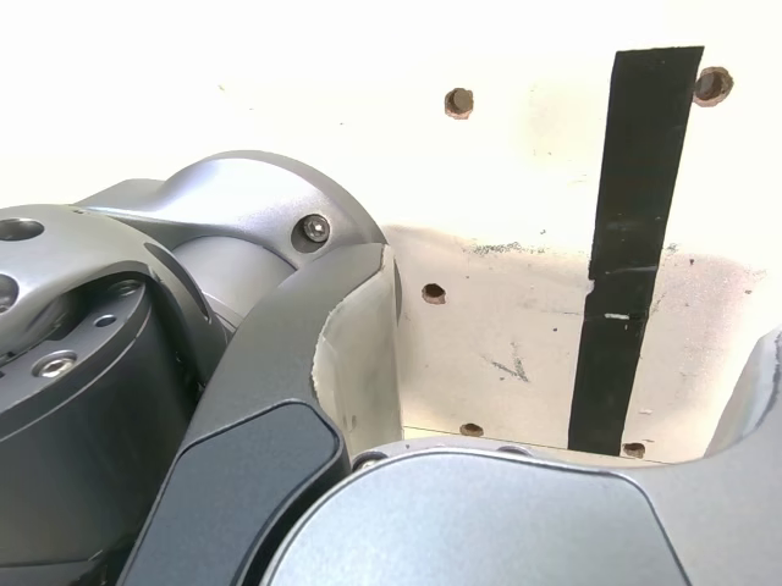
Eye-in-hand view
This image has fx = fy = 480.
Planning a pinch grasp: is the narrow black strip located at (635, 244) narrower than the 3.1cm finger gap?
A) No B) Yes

B

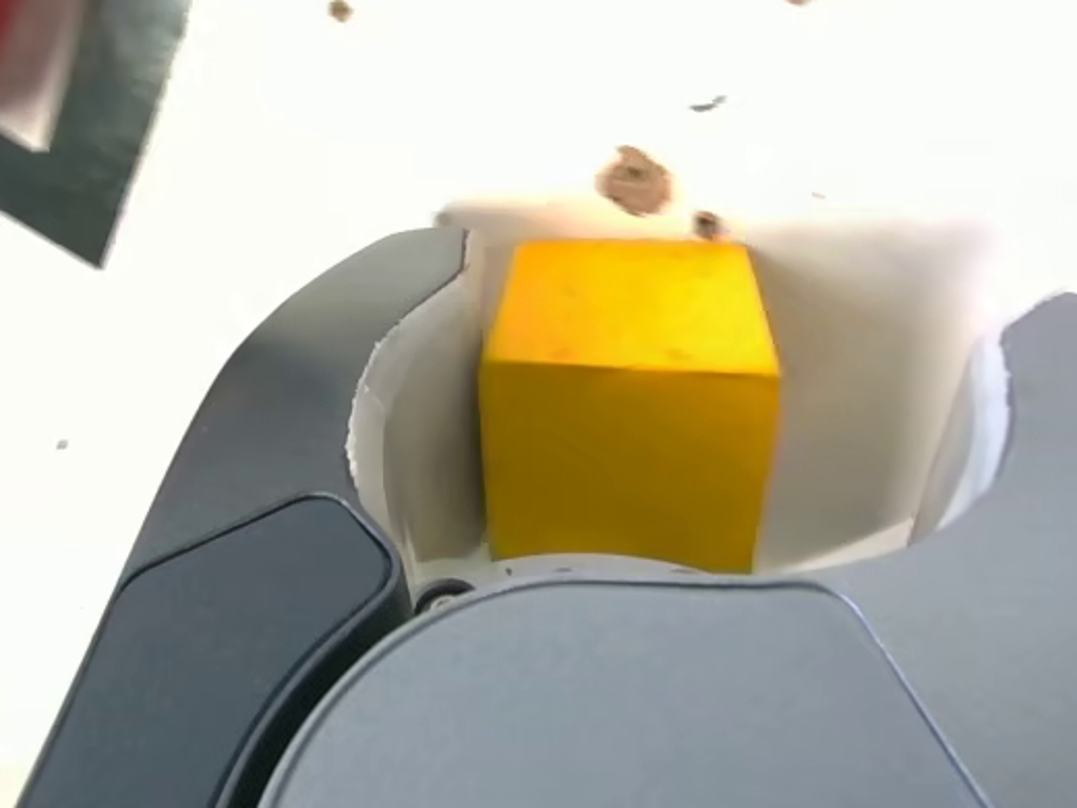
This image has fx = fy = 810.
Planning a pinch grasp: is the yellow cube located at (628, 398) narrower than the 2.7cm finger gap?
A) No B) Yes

A

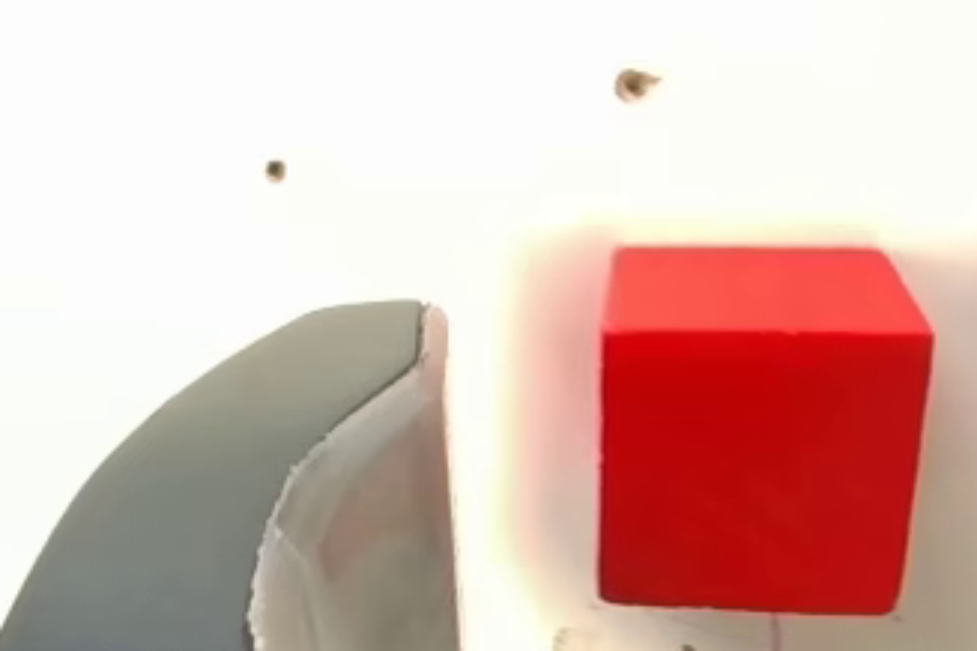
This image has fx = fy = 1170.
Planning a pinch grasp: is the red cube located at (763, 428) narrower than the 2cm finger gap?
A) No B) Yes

A

